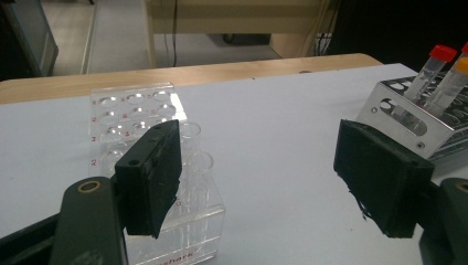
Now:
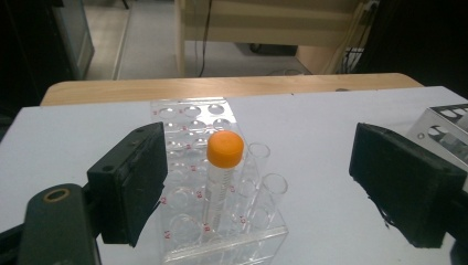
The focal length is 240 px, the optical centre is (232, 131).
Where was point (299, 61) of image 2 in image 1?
[273, 49]
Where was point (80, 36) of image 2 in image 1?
[39, 35]
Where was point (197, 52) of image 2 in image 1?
[167, 45]
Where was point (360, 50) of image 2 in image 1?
[330, 35]
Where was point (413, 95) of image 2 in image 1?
[372, 73]
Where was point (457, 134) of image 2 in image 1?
[405, 105]
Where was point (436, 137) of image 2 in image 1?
[388, 110]
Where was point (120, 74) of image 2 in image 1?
[89, 73]
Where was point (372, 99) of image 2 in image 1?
[333, 79]
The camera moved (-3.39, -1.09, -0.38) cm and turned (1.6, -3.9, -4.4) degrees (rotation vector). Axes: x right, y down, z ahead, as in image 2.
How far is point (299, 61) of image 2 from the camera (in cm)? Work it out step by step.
In image 1: (273, 49)
Lens distortion: small
Without the rotation = (273, 49) rotated by (-1.6, 3.9, 4.4) degrees = (296, 59)
Parallax in x = 296 - 299 = -3 px, too small to triangulate
Estimated depth ≈ 225.0 cm
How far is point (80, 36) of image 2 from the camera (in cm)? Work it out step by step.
In image 1: (39, 35)
Lens distortion: small
Without the rotation = (39, 35) rotated by (-1.6, 3.9, 4.4) degrees = (73, 34)
Parallax in x = 73 - 80 = -7 px, too small to triangulate
Estimated depth ≈ 143.5 cm
